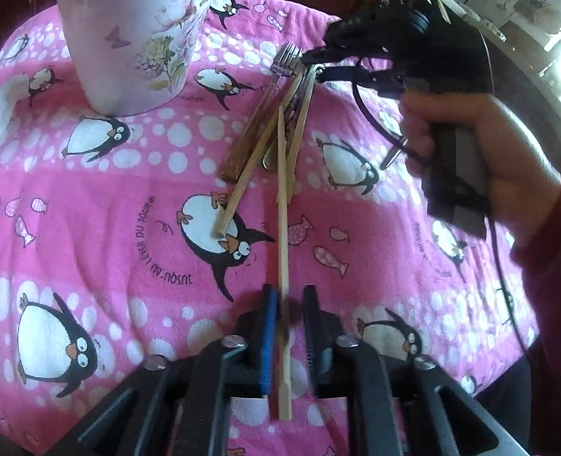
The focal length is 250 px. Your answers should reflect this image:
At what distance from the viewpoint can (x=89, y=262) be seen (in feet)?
0.334

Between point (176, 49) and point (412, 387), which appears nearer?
point (412, 387)

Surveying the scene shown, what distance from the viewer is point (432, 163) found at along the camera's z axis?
5.22 inches

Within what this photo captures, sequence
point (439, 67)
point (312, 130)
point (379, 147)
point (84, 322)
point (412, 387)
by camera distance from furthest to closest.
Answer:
point (379, 147)
point (312, 130)
point (439, 67)
point (84, 322)
point (412, 387)

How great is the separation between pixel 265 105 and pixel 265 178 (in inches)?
2.93

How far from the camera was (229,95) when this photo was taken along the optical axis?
0.185m

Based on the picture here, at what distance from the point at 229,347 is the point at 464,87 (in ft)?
0.635

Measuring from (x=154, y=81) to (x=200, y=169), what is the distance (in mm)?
76

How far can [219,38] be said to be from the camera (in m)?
0.215

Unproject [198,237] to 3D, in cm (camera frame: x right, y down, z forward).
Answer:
(-4.3, 0.5, 12.9)

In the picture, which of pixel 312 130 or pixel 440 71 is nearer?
pixel 440 71

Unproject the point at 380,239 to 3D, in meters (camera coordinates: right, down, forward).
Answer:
(0.069, 0.008, 0.166)

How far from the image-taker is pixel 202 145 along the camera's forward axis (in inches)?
6.13

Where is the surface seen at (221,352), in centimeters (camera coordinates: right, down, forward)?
(-2.0, 4.1, 7.5)

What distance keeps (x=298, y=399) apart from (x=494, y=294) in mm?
226

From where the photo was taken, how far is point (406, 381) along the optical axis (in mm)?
65

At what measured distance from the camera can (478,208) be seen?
112 mm

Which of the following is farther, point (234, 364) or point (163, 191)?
point (163, 191)

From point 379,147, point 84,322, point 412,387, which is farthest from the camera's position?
point 379,147

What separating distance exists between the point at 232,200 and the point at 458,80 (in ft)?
0.545

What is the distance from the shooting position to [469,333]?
15.4 cm

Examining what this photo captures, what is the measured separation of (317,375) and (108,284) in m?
0.103

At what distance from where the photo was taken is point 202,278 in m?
0.120
